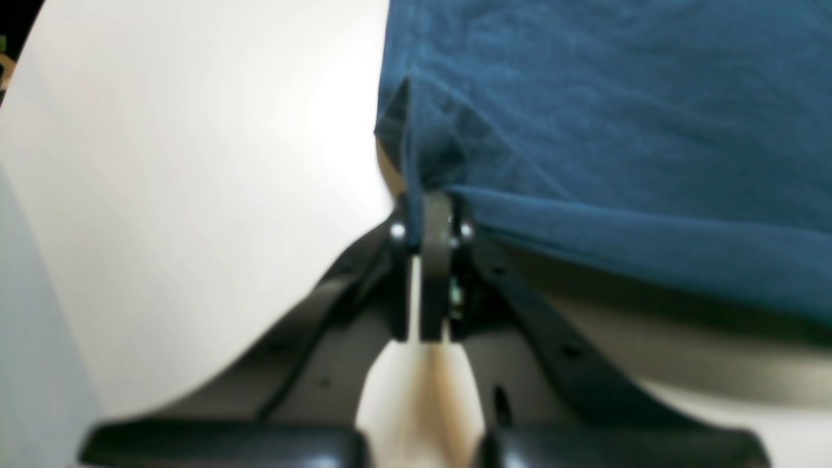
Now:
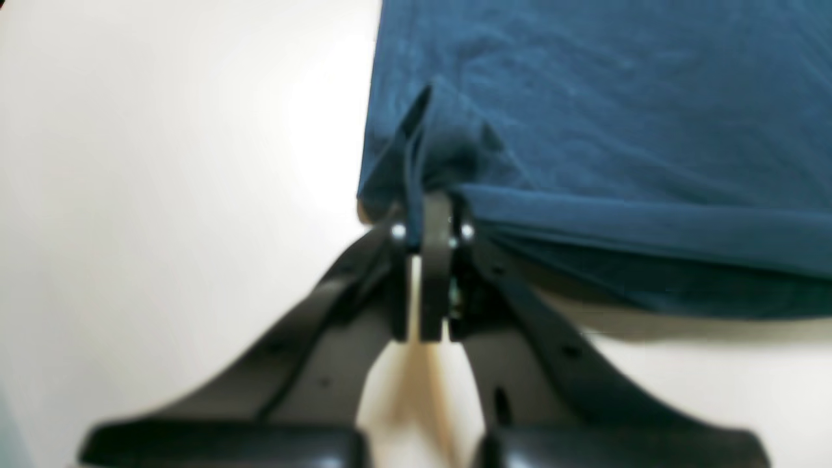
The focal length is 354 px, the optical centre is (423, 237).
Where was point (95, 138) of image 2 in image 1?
[152, 111]
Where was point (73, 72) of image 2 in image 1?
[131, 57]
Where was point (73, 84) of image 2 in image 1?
[131, 67]
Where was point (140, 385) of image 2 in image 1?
[201, 311]
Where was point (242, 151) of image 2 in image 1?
[275, 114]
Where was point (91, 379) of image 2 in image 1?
[161, 307]
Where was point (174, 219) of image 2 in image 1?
[221, 174]
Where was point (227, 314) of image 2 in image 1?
[269, 251]
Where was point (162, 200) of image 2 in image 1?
[211, 159]
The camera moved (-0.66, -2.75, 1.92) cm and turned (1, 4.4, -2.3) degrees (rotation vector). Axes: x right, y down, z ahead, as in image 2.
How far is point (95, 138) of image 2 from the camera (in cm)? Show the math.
In image 1: (152, 111)
Lens distortion: small
With the camera's turn undone = (152, 111) rotated by (-1, -4.4, 2.3) degrees = (114, 98)
Parallax in y = 98 - 138 = -40 px
Pixels from centre = 98 - 237 = -139 px
Depth = (focal length × move down - pixels from centre × move ahead) / parallax = (354 × (-2.75) - (-139) × 1.92) / (-40) = (-973.5 - (-266.88)) / (-40) = -706.62 / (-40) = 17.7 cm
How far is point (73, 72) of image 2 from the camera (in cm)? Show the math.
In image 1: (131, 57)
Lens distortion: small
With the camera's turn undone = (131, 57) rotated by (-1, -4.4, 2.3) degrees = (93, 40)
Parallax in y = 40 - 72 = -32 px
Pixels from centre = 40 - 237 = -197 px
Depth = (focal length × move down - pixels from centre × move ahead) / parallax = (354 × (-2.75) - (-197) × 1.92) / (-32) = (-973.5 - (-378.24)) / (-32) = -595.26 / (-32) = 18.6 cm
